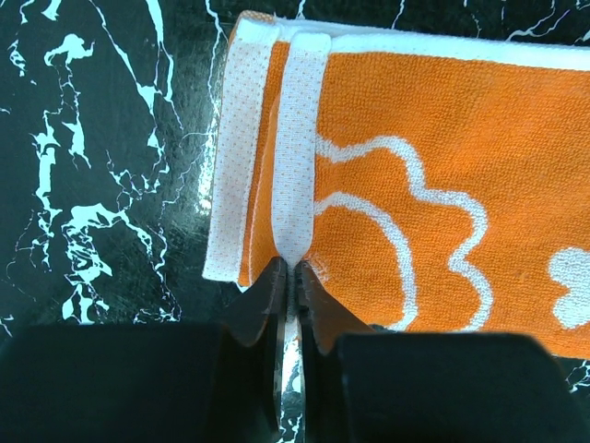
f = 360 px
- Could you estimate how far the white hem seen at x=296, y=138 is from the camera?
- The depth of the white hem seen at x=296, y=138 is 13.5cm.
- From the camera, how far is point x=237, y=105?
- The range from the camera to point x=237, y=105 is 14.2cm.
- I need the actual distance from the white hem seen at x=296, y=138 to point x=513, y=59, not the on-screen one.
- The white hem seen at x=296, y=138 and point x=513, y=59 are 8.3cm apart.
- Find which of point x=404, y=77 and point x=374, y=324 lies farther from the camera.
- Checking point x=404, y=77 against point x=374, y=324, the farther from the camera turns out to be point x=404, y=77.
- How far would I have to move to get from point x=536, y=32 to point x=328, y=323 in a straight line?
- In the real scene, point x=536, y=32 and point x=328, y=323 are separated by 14.1cm, point to point.
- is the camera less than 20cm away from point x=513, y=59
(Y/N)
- Y
